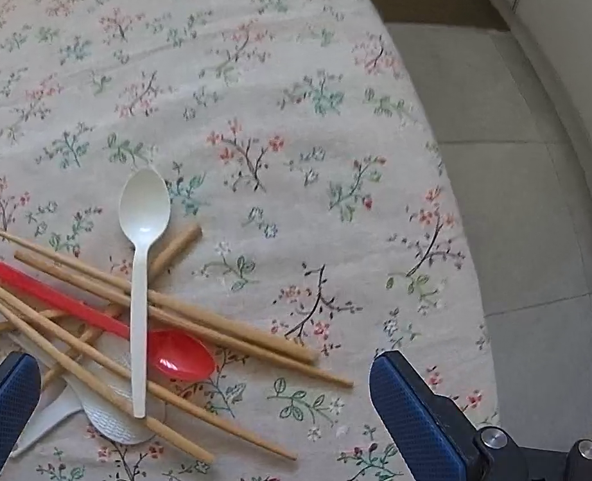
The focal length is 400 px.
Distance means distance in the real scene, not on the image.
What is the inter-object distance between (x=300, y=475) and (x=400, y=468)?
6.2 cm

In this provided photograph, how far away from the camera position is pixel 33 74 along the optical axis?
305 millimetres

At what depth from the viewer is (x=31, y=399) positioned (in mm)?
89

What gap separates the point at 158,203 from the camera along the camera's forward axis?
246mm

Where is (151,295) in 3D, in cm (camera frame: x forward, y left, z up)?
(22.2, 8.5, -3.3)

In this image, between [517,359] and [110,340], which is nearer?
[110,340]

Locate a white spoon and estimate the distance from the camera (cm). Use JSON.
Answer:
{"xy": [143, 258], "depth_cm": 22.7}

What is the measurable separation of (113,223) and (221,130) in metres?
0.10

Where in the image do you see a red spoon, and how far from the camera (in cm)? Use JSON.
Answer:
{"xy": [174, 355], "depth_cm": 21.3}

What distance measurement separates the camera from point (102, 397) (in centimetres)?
20.8

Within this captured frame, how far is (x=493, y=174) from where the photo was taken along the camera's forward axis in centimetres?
63.3

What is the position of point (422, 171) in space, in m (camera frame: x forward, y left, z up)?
(0.265, -0.091, 0.047)

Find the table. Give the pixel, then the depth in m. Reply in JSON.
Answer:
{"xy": [219, 65], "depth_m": 0.298}

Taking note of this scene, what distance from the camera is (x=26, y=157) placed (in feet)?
0.88

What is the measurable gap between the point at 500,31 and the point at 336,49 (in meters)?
0.74

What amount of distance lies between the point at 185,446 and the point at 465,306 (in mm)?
190

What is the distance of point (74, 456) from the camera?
0.653ft

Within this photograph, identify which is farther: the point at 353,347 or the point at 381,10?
the point at 381,10

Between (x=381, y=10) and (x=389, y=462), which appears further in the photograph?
(x=381, y=10)

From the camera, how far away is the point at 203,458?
0.20m
